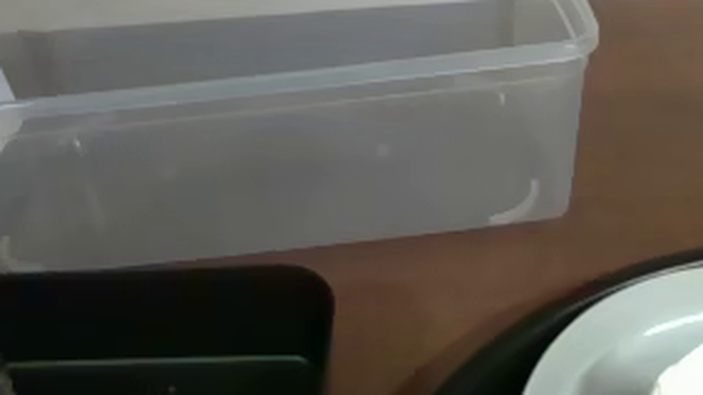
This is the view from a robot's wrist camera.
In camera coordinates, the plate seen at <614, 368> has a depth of 296 mm.
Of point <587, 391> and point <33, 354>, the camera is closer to point <587, 391>.
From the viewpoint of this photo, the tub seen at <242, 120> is 329 mm away.
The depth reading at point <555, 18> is 366 mm.
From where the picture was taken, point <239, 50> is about 521 mm away.
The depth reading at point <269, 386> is 321 mm.
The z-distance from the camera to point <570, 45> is 310 mm.
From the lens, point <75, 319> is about 333 mm away.
